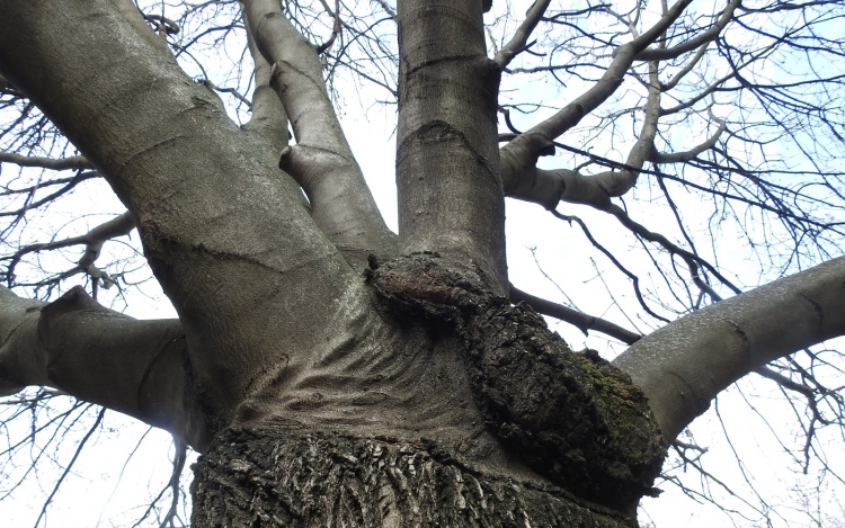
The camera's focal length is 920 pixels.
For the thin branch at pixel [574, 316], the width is 0.04 m.
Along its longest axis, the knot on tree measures 0.55 m.
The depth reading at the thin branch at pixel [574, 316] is 2.63 m.
